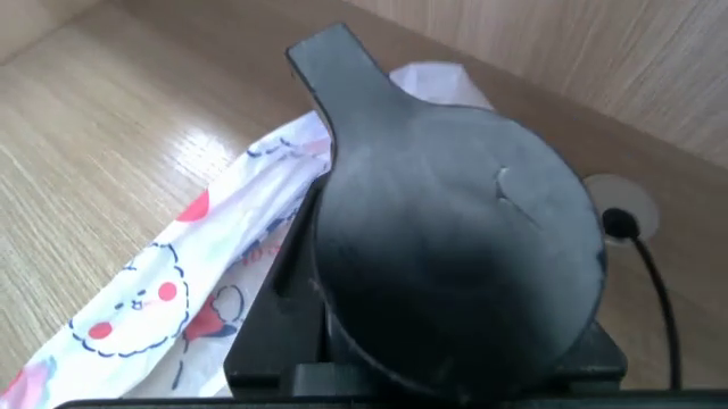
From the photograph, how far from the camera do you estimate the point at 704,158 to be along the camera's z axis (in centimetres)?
27.7

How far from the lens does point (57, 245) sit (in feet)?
0.938

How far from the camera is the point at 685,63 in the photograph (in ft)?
0.800

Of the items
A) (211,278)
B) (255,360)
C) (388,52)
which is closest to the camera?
(255,360)

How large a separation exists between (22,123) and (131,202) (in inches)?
6.69

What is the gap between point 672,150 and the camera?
0.283 m

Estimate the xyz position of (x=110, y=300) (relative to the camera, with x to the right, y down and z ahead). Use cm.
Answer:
(-14.4, 5.5, 21.1)

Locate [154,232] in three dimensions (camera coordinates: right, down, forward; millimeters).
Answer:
(-159, 21, 284)

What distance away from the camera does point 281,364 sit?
0.069 metres

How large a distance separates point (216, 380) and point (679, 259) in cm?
30.4

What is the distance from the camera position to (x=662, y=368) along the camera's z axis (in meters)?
0.210

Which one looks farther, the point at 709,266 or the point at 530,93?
the point at 530,93

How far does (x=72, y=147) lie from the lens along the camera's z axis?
334 mm

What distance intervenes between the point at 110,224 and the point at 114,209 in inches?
0.52

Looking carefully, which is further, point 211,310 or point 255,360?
point 211,310

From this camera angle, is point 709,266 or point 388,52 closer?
point 709,266

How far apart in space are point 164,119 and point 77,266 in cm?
14.3

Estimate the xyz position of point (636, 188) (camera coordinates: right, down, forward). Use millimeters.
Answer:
(198, -12, 269)

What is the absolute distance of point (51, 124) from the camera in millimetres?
351

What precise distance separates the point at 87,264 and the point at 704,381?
406 millimetres

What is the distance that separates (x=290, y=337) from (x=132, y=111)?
1.184 ft

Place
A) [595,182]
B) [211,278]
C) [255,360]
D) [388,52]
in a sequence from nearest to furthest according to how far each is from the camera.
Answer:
[255,360]
[211,278]
[595,182]
[388,52]

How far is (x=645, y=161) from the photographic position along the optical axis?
0.919 feet
